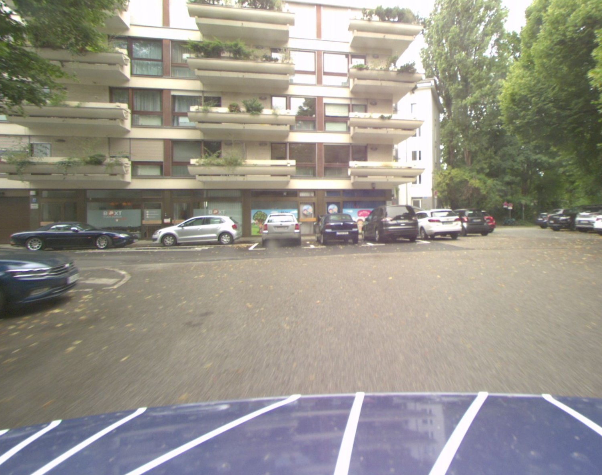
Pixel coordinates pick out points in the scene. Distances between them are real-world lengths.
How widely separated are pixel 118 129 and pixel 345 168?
12068 millimetres

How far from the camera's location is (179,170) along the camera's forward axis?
21382mm

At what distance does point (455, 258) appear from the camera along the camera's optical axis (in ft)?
35.1

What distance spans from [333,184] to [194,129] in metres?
8.21

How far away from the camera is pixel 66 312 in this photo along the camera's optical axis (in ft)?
23.5

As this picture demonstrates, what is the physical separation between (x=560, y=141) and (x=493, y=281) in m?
20.8

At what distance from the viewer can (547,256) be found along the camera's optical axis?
10216 mm

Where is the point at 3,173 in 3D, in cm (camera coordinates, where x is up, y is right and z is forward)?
(308, -1354, 1947)

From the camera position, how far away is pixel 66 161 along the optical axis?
1967cm

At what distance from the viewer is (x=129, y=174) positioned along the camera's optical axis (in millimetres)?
20285

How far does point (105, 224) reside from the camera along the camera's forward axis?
21.4 metres

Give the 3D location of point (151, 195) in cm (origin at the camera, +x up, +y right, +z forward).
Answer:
(276, -921, 2512)

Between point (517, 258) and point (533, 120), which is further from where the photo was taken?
point (533, 120)

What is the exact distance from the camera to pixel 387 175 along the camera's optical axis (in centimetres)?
1982

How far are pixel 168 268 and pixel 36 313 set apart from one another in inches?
199

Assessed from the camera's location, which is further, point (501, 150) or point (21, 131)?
point (501, 150)

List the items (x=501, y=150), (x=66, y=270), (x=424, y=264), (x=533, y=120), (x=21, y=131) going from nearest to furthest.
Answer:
(x=66, y=270) → (x=424, y=264) → (x=533, y=120) → (x=21, y=131) → (x=501, y=150)

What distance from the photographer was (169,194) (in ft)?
70.1

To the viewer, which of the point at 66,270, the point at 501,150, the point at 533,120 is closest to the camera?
the point at 66,270

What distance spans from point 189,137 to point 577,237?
2110 cm

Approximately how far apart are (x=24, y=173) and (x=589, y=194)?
37.6m

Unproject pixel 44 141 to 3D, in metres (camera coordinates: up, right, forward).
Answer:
(5.08, -12.86, 21.00)

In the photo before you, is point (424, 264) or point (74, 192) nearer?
point (424, 264)
